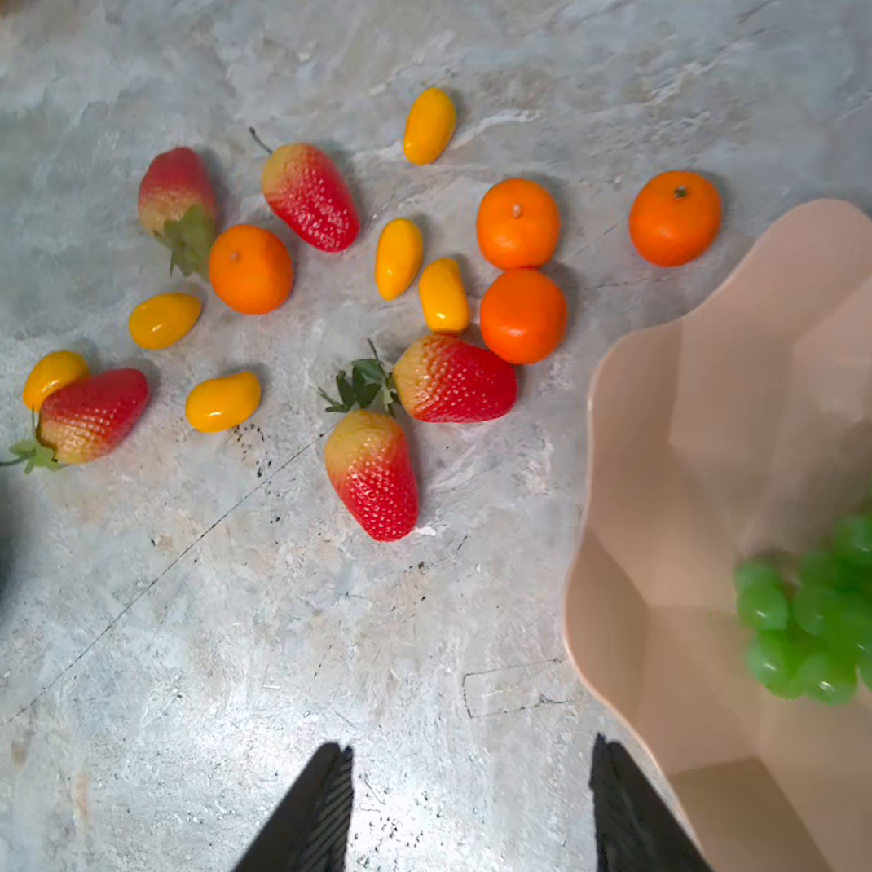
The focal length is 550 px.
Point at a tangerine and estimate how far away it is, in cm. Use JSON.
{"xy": [523, 314], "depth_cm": 25.8}
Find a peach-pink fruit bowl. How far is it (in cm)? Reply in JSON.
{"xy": [761, 359], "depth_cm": 24.4}
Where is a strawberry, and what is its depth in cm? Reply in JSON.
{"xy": [372, 477], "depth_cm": 25.7}
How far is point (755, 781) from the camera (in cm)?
21.0
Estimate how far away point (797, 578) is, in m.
0.246
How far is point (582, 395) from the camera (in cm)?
27.9
